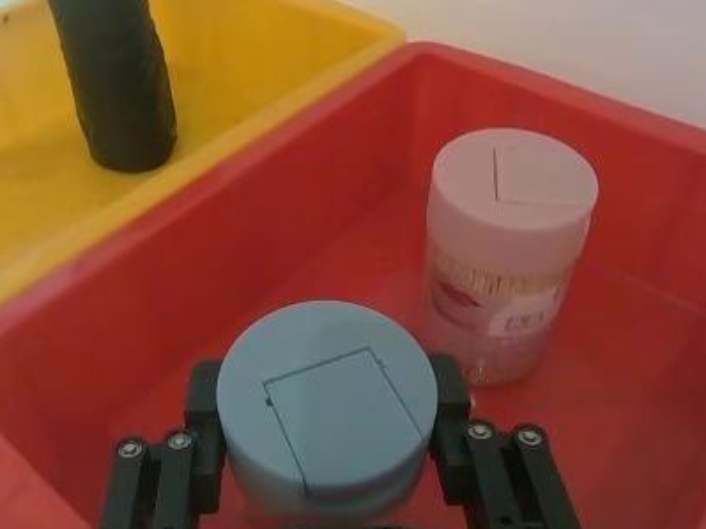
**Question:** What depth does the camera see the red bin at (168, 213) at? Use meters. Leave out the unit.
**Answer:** 0.222

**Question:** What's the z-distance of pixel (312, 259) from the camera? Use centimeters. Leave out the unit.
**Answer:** 29.9

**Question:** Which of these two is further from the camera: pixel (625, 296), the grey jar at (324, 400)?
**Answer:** pixel (625, 296)

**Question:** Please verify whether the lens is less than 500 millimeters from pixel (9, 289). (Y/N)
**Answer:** Y

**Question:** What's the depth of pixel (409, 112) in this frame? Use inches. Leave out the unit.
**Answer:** 12.3

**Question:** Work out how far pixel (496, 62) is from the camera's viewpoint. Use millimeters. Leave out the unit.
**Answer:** 294

